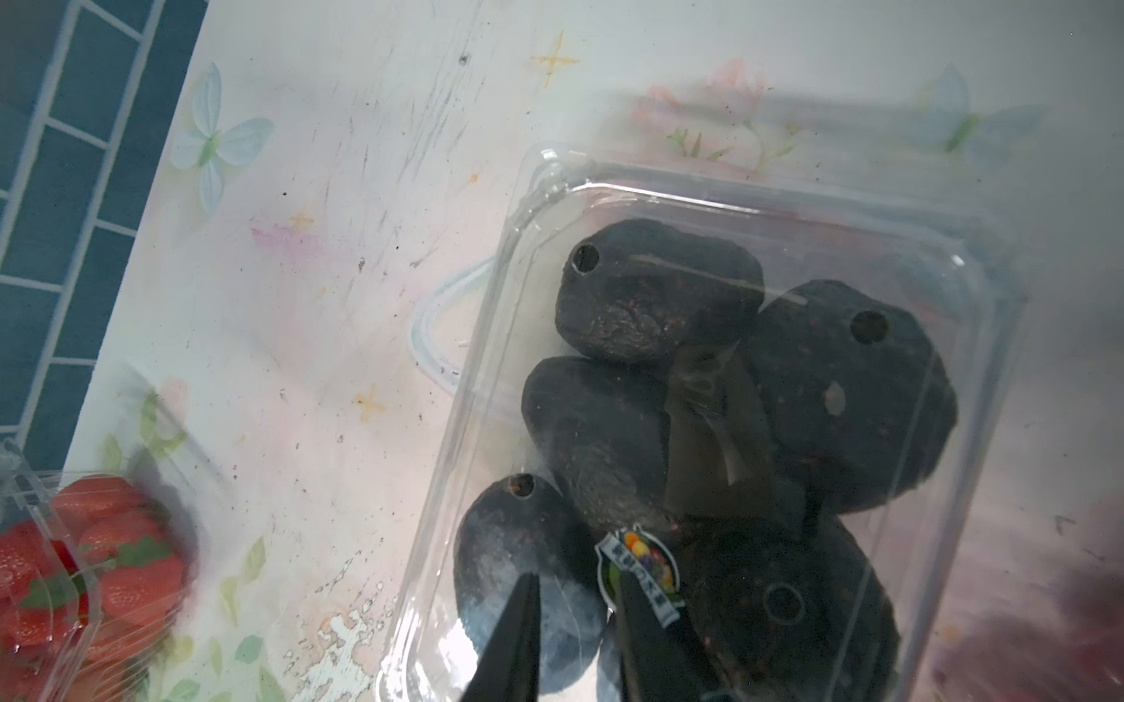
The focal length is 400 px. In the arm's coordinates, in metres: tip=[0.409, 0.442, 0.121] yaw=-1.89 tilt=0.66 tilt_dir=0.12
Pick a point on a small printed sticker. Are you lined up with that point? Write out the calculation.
Small printed sticker: pixel (630, 549)
Where the gripper would land if it went straight down: (589, 564)
Gap right in the picture ≈ 0.012 m
Gap up in the picture ≈ 0.006 m
Picture right, in the arm's axes = (cos(yaw), sin(yaw)) = (cos(-1.89), sin(-1.89)) = (-0.314, -0.949)
Picture up, in the arm's axes = (-sin(yaw), cos(yaw)) = (0.949, -0.314)
Move = gap right × picture right + gap up × picture up = 0.012 × (-0.314, -0.949) + 0.006 × (0.949, -0.314) = (0.002, -0.013) m
Target = tip + move = (0.409, 0.442) + (0.002, -0.013) = (0.411, 0.429) m
Length of the move = √(0.002² + (-0.013)²) = 0.013 m
Lined up (within 0.02 m)? 0.013 < 0.02, so yes
